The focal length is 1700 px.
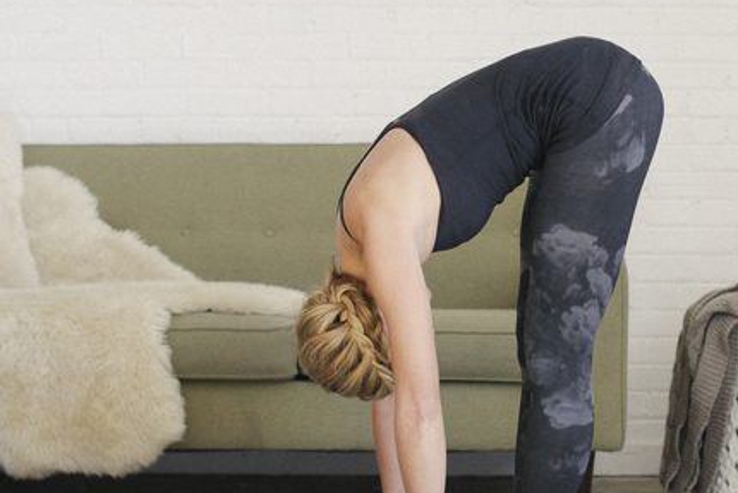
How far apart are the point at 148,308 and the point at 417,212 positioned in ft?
4.39

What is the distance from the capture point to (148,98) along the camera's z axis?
16.7 ft

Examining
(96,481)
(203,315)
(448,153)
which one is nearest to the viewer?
(448,153)

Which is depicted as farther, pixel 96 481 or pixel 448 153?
pixel 96 481

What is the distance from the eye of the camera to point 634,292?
503 centimetres

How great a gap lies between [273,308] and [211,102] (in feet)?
3.64

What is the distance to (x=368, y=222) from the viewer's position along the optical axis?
2.95 meters

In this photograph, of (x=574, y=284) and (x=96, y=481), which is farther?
(x=96, y=481)

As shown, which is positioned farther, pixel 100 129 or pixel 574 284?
pixel 100 129

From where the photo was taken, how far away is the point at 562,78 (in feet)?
10.0

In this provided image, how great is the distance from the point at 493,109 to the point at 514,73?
8cm

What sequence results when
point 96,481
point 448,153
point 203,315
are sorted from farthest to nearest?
point 96,481 → point 203,315 → point 448,153

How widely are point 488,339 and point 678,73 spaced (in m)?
1.33

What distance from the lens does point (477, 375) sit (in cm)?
414

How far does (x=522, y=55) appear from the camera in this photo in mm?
3119

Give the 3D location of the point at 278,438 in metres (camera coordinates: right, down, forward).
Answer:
(-0.22, 0.47, 4.18)

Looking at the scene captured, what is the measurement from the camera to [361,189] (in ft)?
9.90

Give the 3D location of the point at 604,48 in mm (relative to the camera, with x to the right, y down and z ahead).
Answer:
(436, -365, 3111)

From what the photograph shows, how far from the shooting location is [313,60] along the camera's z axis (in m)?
5.06

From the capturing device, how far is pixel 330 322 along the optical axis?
9.74 feet

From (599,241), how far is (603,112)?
0.23m

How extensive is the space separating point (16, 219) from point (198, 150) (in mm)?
552

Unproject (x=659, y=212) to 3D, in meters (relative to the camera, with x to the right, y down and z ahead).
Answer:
(0.87, -0.10, 5.03)
